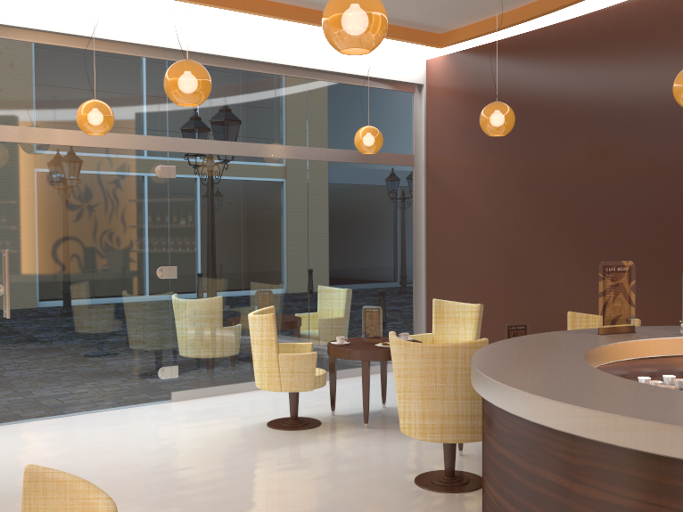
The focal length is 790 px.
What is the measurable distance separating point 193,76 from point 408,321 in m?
5.45

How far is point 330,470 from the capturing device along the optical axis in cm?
560

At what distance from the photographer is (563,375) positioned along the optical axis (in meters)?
3.18

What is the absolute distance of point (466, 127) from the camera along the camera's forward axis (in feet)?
29.9

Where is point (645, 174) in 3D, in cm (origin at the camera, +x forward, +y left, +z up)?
(702, -272, 73)

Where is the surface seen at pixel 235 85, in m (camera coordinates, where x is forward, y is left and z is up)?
(8.29, 1.10, 1.79)

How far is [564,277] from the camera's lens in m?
7.93

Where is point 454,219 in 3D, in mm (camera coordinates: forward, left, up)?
(9317, -1334, 432)

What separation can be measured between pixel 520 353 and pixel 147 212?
4.94m

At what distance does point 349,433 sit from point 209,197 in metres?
2.94

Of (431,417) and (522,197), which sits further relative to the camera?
(522,197)

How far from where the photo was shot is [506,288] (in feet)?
28.3

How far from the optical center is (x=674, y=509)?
240 centimetres

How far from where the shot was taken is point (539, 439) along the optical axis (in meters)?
2.86

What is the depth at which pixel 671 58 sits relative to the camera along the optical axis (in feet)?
22.0

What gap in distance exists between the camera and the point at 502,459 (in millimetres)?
3147

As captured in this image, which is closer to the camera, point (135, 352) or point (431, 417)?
point (431, 417)

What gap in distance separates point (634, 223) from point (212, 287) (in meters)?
4.17

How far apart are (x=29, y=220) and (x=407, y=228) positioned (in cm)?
440

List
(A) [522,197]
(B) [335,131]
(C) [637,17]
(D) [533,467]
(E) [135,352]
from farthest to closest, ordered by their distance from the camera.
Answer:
(B) [335,131]
(A) [522,197]
(E) [135,352]
(C) [637,17]
(D) [533,467]

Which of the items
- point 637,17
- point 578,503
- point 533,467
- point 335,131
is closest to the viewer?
point 578,503

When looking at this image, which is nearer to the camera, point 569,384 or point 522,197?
point 569,384

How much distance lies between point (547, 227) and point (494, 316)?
49.6 inches
